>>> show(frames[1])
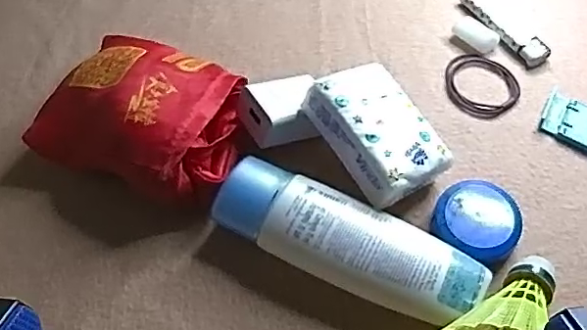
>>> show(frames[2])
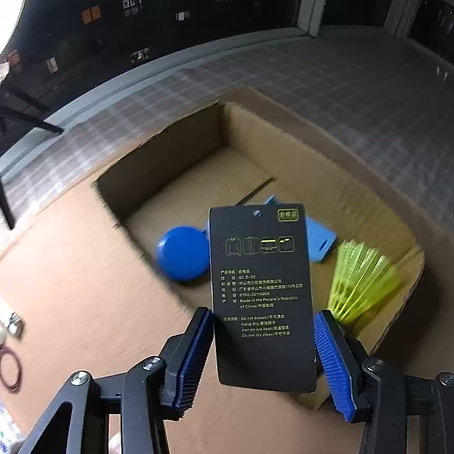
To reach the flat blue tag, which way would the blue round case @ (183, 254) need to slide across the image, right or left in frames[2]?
right
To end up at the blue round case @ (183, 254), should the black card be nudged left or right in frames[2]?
left
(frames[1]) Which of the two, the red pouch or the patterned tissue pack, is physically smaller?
patterned tissue pack
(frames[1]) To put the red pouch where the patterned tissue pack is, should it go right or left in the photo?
right
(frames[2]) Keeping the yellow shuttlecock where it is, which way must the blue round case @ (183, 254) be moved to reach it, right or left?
right
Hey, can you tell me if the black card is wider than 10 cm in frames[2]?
no
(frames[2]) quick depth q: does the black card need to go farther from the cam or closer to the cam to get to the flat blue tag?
farther
